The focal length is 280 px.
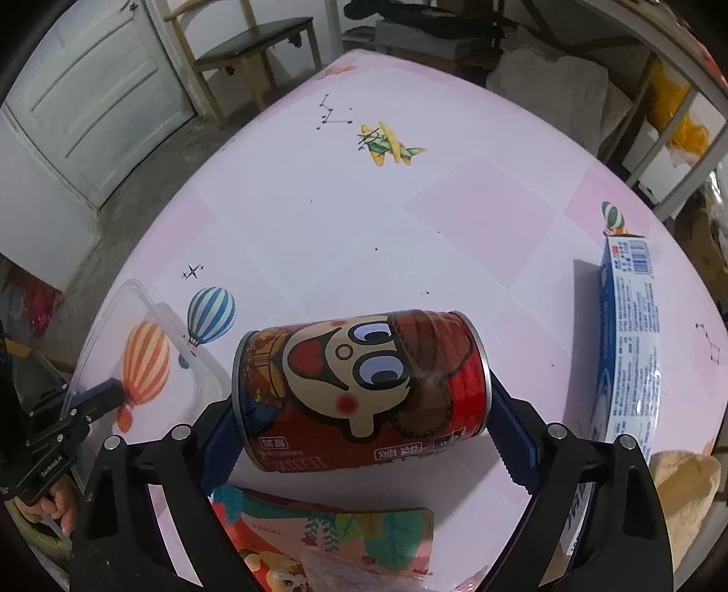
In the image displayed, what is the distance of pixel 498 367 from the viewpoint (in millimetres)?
158

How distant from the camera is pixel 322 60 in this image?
2.849 feet

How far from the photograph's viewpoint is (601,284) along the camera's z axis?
0.547 feet

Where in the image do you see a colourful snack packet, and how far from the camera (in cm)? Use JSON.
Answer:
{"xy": [328, 533], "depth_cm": 11.1}

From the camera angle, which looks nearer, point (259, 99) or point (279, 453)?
point (279, 453)

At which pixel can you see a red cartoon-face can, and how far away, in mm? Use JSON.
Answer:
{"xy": [364, 378], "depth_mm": 89}

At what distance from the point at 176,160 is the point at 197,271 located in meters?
1.284

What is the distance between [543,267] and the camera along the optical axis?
0.590ft

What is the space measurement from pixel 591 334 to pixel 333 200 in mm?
223

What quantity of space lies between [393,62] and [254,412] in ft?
1.486

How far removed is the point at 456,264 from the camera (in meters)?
0.183

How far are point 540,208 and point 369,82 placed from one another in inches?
10.19

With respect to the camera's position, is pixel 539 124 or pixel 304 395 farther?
pixel 539 124

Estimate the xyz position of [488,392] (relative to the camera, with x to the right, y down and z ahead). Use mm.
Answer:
(42, 34, 91)

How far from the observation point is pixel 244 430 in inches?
3.26

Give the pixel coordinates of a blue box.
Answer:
(630, 337)

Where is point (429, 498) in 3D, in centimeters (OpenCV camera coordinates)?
(3.4, 11.8, 13.3)

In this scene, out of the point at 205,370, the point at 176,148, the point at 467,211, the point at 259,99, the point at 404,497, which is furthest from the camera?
the point at 176,148

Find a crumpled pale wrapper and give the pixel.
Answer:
[683, 497]

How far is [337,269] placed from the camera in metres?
0.185

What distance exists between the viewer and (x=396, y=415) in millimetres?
86

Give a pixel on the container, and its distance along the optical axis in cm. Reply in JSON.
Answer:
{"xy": [137, 314], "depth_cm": 17.8}
